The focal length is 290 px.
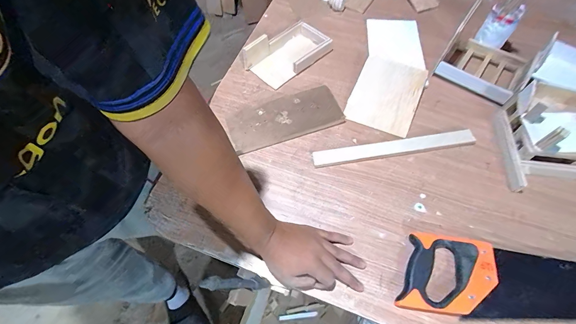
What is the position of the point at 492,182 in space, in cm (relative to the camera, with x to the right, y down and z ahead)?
(37.8, 3.7, 53.6)

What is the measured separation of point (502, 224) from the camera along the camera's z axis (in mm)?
497

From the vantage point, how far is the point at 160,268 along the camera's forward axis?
893 millimetres

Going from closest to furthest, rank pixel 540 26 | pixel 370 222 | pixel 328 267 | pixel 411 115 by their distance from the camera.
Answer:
1. pixel 328 267
2. pixel 370 222
3. pixel 411 115
4. pixel 540 26

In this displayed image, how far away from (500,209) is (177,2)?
1.901ft

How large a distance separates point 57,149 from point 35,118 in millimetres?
97

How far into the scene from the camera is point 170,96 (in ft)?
0.874

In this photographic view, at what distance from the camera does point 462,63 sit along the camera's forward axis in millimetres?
700

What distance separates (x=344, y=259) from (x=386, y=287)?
76mm

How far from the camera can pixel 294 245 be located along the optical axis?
16.78 inches

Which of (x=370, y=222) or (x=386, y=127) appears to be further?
(x=386, y=127)

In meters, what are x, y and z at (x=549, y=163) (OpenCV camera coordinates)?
(0.468, 0.003, 0.518)

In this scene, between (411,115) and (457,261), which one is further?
(411,115)

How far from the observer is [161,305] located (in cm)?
108.2

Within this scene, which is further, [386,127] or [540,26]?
[540,26]

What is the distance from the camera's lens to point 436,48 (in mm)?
693

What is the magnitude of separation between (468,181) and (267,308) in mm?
846

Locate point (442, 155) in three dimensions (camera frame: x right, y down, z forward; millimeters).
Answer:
(298, -13, 559)

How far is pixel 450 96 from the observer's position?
0.629m

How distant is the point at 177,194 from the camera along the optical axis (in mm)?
533

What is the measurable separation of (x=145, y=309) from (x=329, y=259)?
3.203 ft

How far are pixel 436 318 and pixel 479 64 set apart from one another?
0.574m

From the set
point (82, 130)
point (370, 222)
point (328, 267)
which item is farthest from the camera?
point (370, 222)
